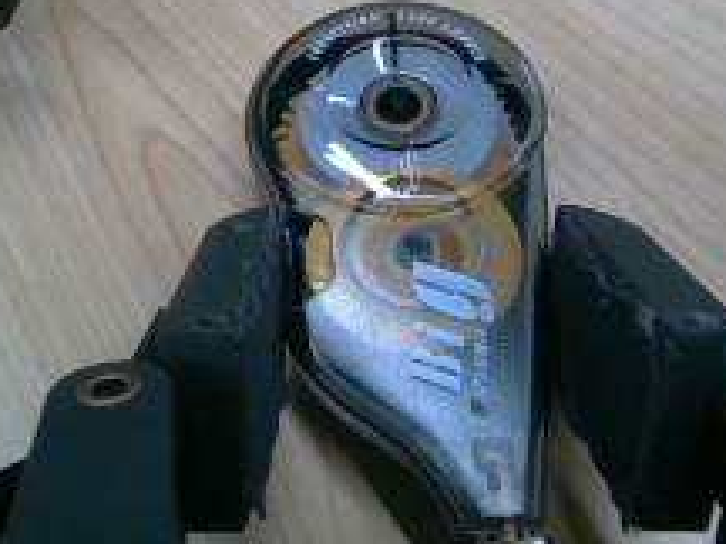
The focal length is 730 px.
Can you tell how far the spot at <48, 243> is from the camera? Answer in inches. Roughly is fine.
5 inches
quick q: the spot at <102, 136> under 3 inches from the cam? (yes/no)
No
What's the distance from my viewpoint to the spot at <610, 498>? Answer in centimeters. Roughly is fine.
10 centimeters
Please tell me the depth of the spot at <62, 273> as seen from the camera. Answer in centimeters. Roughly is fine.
13 centimeters
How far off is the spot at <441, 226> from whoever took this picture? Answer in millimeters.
90 millimeters
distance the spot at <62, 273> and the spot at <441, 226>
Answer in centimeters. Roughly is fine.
7 centimeters
